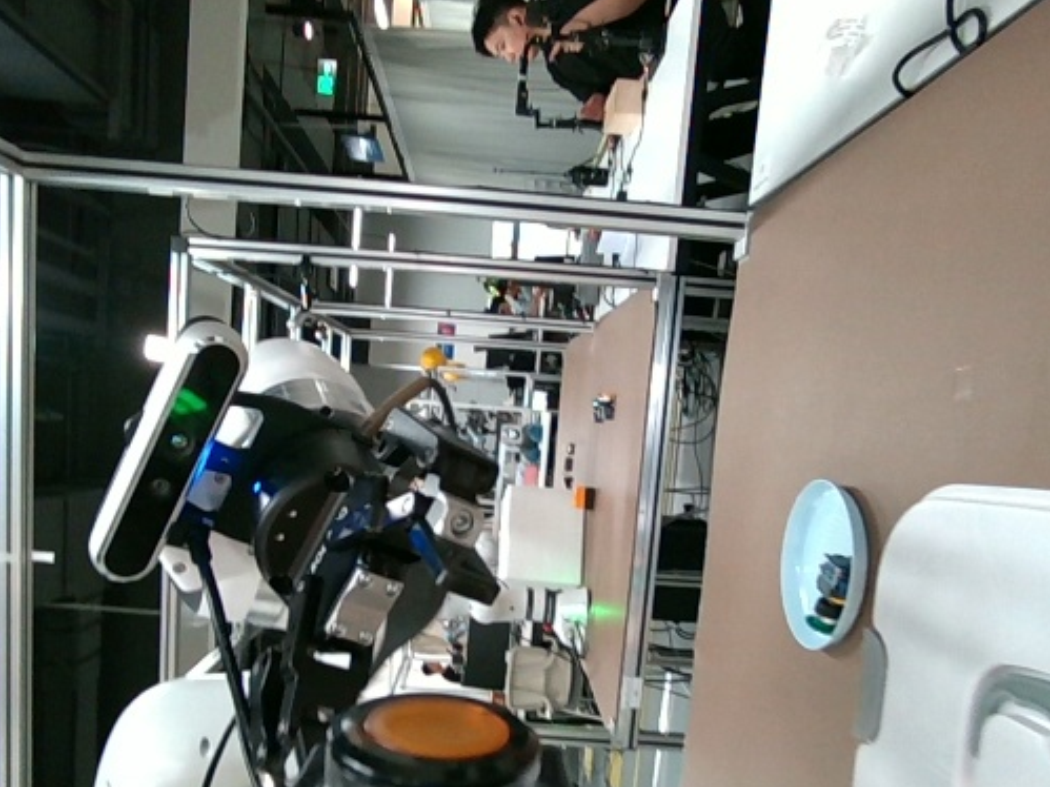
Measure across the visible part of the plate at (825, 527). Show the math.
True size: about 17.8 cm
Opposite edges: (824, 480), (824, 647)
Size in the image = 647 - 480 = 167 px
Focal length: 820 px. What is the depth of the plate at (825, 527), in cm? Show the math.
Depth = focal length * true size / size in the image = 820 * 17.8 / 167 = 87.4 cm
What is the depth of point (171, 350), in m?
0.280
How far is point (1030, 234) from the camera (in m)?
0.603
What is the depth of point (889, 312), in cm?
80.9
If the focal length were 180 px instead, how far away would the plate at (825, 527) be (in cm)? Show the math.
Depth = focal length * true size / size in the image = 180 * 17.8 / 167 = 19.2 cm
